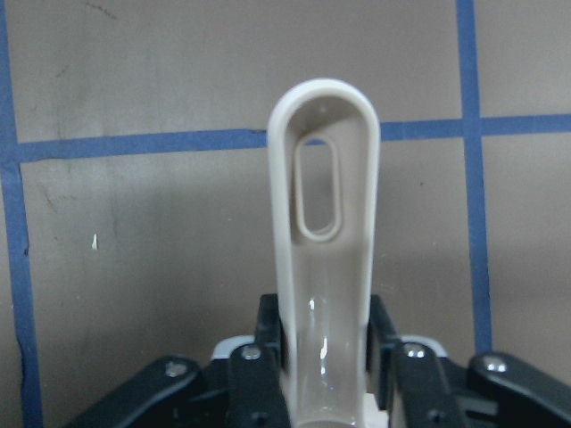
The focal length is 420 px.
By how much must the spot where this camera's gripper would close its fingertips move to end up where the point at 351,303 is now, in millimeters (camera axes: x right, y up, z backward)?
(10, 6, 9)

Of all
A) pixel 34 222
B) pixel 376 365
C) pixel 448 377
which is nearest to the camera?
pixel 448 377

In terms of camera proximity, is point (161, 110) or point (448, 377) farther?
point (161, 110)

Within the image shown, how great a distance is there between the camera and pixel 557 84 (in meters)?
0.223

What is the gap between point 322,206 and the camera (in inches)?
8.55

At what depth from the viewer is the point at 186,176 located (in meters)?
0.214

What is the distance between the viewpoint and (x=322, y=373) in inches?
6.28

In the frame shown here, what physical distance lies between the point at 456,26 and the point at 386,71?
4.5 cm

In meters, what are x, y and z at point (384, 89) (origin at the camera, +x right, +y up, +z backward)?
(0.048, 0.065, -0.218)

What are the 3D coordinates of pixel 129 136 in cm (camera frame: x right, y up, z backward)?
(-8.3, 3.9, -21.2)

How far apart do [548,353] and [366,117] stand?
17.5 cm

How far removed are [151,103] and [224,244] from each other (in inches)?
3.18

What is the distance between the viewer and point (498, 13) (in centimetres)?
22.1

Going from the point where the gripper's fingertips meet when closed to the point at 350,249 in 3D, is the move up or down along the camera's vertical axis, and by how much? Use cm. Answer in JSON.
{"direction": "up", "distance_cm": 2.6}

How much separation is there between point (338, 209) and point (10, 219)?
0.559ft

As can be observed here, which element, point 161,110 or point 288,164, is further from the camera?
point 161,110

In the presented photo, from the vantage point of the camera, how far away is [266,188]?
8.53 inches

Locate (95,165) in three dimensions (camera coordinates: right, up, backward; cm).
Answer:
(-10.0, 2.4, -21.1)

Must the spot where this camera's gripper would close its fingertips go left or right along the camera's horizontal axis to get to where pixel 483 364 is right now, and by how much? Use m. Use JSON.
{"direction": "right", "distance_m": 0.036}

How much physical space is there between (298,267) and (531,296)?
5.88 inches

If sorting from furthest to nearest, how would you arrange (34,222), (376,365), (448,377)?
(34,222)
(376,365)
(448,377)

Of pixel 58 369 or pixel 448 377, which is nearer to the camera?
pixel 448 377

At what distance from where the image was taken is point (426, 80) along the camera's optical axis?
21.9cm

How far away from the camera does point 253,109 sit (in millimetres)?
215

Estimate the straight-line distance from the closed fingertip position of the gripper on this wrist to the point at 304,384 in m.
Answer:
0.028

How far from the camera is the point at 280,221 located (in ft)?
0.428

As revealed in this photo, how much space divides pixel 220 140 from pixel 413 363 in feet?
0.490
